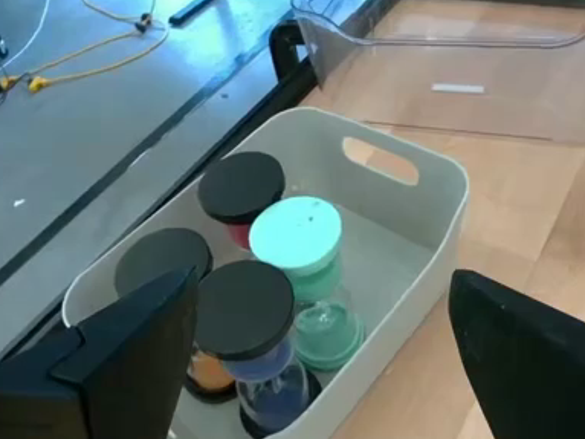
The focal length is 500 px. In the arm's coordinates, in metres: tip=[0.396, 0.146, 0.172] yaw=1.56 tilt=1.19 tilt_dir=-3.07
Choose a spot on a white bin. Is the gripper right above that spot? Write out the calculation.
White bin: pixel (423, 205)
Going straight down, the gripper lands: below the image
Error right in the image ≈ 0.055 m
Error up in the image ≈ 0.156 m
Image right, in the arm's axes = (cos(yaw), sin(yaw)) = (cos(1.56), sin(1.56)) = (0.011, 1.000)
Image up, in the arm's axes = (-sin(yaw), cos(yaw)) = (-1.000, 0.011)
Move = error right * image right + error up * image up = 0.055 * (0.011, 1.000) + 0.156 * (-1.000, 0.011) = (-0.155, 0.057) m
New position = tip + move = (0.396, 0.146) + (-0.155, 0.057) = (0.241, 0.203) m
Length of the move = sqrt((-0.155)^2 + 0.057^2) = 0.165 m
Lined up (within 0.02 m)? 0.165 >= 0.02, so no
